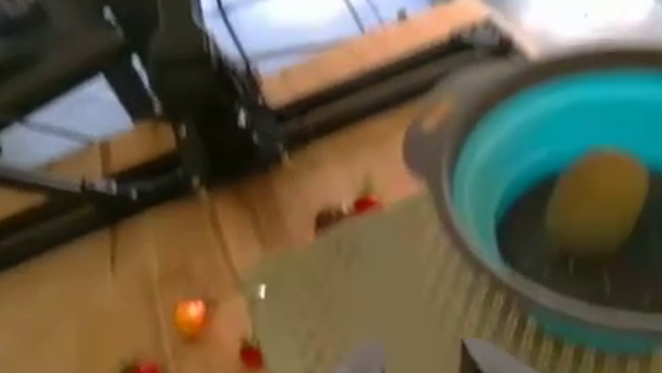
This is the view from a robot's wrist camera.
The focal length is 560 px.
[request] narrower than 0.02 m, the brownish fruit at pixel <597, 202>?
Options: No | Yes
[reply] No
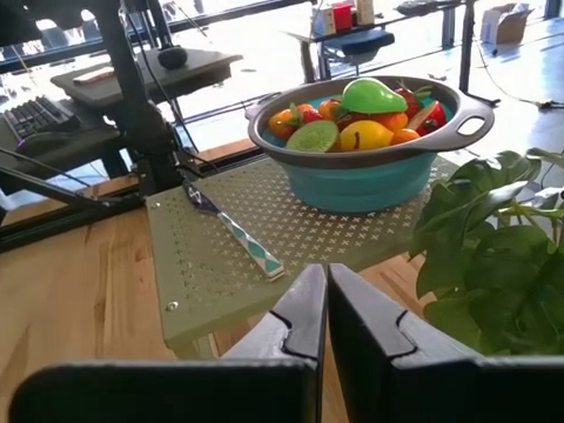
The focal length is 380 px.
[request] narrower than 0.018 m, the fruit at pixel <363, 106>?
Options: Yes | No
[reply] No
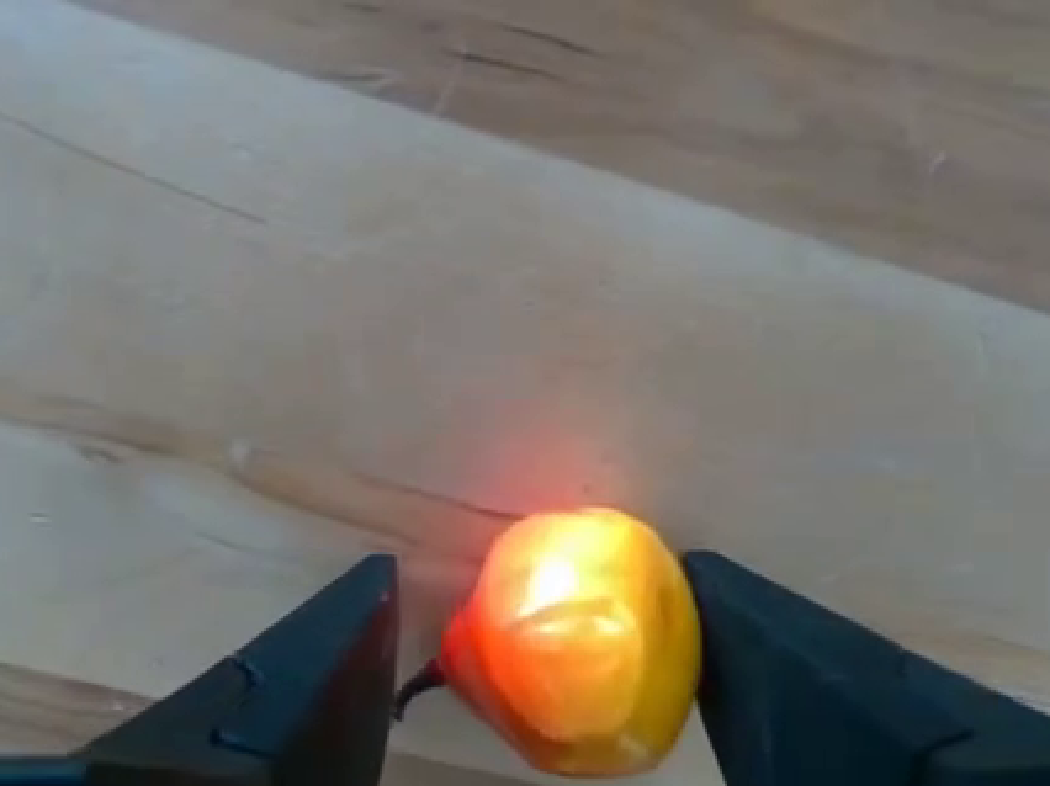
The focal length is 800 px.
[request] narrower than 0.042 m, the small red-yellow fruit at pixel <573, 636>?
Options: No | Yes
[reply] Yes
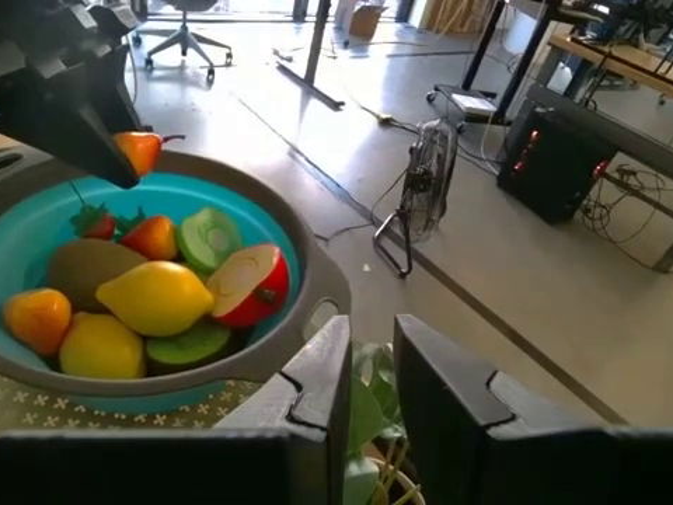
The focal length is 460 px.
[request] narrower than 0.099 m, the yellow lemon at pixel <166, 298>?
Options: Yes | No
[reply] Yes
